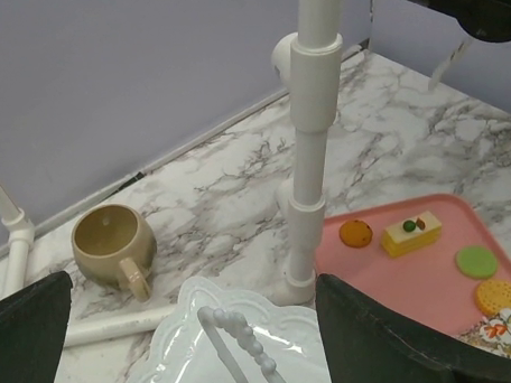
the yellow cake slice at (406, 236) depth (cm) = 53
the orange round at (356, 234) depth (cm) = 57
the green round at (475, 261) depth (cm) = 52
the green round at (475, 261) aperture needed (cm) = 4
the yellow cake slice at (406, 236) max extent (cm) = 7
